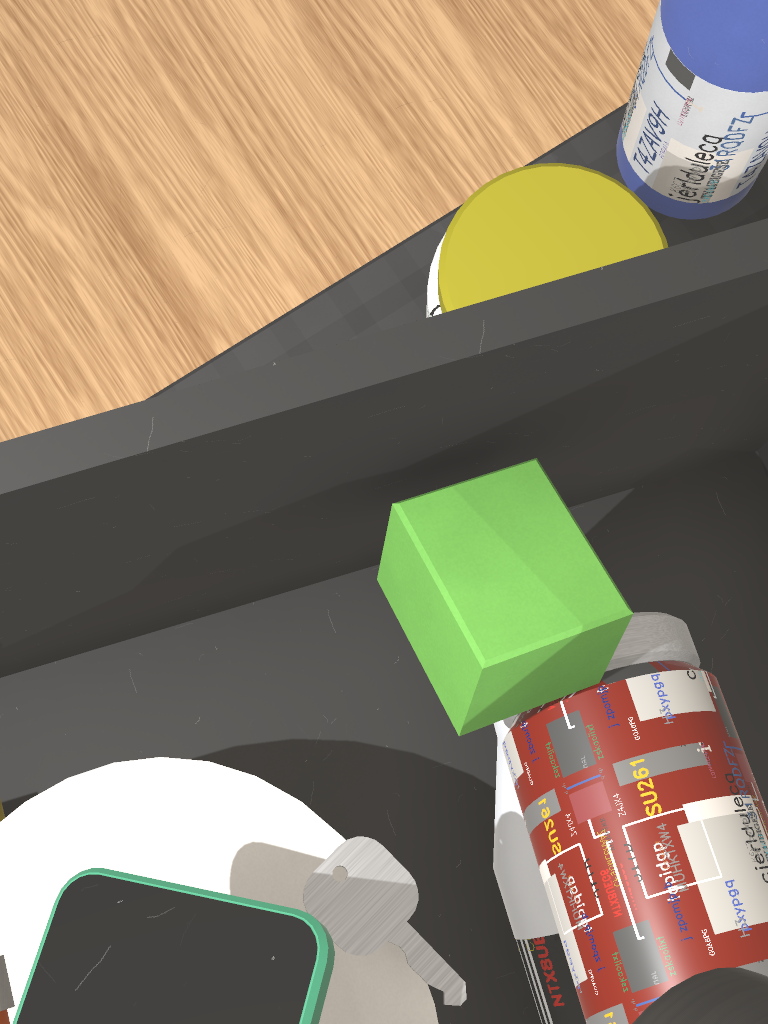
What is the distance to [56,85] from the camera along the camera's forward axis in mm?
1462

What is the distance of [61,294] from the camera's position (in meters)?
1.415

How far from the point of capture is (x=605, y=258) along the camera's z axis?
0.419 metres

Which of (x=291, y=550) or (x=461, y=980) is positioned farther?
(x=291, y=550)

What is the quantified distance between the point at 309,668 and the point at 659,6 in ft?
0.820

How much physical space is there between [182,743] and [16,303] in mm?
996

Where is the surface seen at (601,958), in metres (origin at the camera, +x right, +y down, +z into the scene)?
(0.056, 0.116, 0.374)

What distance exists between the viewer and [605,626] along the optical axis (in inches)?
14.25

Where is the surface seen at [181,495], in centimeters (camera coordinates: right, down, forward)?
(-4.9, -0.4, 34.5)

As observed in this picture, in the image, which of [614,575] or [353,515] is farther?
[614,575]

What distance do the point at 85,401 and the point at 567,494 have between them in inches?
38.15

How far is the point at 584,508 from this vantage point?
1.707 feet

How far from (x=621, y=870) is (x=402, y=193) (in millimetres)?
1135

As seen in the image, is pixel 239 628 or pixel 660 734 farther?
pixel 239 628

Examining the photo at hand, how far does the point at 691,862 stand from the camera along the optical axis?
0.370m

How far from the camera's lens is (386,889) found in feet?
1.222

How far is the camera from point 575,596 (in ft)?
1.190
